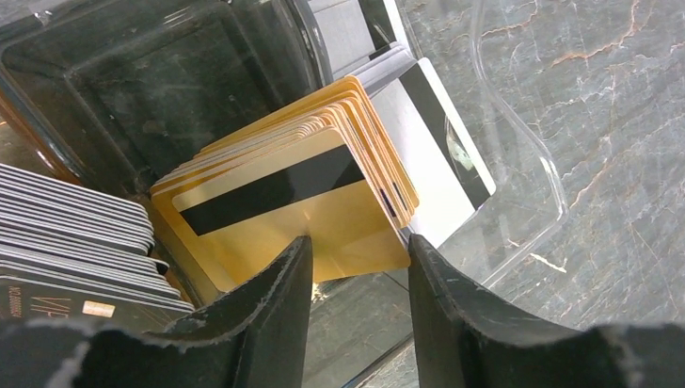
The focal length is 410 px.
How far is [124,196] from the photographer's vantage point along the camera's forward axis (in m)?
0.18

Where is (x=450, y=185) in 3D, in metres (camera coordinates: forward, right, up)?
(0.209, 0.056, 0.004)

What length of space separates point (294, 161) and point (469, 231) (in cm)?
15.5

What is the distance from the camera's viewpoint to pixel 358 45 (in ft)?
0.64

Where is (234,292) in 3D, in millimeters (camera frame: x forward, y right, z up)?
(95, -25, -23)

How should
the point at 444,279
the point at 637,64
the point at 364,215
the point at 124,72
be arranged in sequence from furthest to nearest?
the point at 637,64 → the point at 124,72 → the point at 364,215 → the point at 444,279

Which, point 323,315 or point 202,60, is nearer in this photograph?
point 202,60

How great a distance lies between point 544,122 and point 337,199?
0.612ft

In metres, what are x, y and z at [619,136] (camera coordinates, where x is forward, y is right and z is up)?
(0.286, 0.204, 0.043)

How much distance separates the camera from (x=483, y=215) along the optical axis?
9.94 inches

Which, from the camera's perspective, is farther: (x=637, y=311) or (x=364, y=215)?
(x=637, y=311)

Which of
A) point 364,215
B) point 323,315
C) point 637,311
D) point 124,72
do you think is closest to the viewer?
point 364,215

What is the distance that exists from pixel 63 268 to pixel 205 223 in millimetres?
46

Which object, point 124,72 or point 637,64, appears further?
point 637,64

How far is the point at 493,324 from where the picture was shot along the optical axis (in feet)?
0.23

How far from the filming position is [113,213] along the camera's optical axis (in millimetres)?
120

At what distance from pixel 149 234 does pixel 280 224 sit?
41mm

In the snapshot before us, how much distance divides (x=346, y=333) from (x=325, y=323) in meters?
0.02

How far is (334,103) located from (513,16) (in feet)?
0.52

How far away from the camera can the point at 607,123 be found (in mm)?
279

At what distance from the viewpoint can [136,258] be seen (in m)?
0.12

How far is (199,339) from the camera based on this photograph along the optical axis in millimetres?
64

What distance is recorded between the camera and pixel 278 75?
19.1cm
